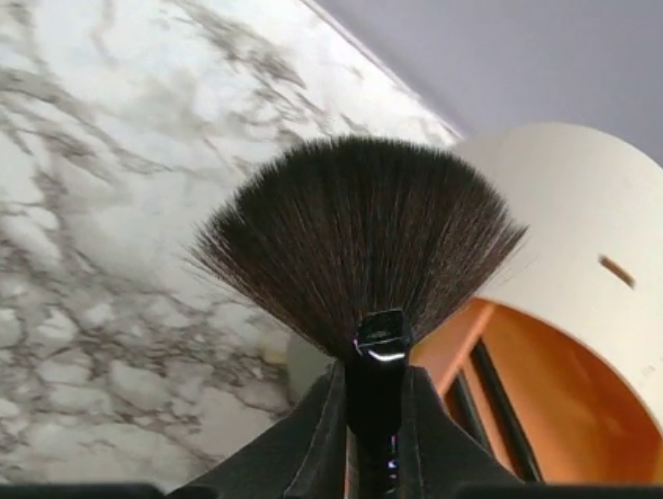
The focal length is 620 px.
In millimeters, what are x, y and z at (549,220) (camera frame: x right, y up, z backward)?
(113, 15, -310)

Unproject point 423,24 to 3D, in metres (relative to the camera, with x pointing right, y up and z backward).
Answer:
(0.082, 0.197, -0.550)

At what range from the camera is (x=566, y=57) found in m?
0.540

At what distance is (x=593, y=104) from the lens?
0.582m

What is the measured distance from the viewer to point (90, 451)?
0.354 meters

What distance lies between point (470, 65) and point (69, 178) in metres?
0.368

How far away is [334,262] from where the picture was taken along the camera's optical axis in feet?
0.433

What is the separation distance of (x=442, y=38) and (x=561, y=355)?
32.5 centimetres

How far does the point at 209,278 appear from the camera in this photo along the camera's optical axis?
0.425m

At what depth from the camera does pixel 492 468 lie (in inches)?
3.19

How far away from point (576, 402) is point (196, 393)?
0.791 ft

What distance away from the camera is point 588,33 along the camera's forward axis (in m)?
0.511

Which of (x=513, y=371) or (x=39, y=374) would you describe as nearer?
(x=513, y=371)

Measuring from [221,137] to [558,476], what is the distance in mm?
319

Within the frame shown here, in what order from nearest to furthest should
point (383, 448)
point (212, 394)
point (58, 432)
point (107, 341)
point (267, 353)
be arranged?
point (383, 448), point (58, 432), point (107, 341), point (212, 394), point (267, 353)

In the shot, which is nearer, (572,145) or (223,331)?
(572,145)

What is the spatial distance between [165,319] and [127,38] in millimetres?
183

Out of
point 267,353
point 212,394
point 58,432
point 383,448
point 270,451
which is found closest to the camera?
point 270,451

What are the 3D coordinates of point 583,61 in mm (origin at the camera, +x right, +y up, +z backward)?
(225, 167, -538)

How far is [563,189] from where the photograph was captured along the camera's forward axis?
1.078 feet

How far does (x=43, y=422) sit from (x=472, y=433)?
0.230m

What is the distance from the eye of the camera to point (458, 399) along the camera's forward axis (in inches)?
11.12

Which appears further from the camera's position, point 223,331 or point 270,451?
point 223,331
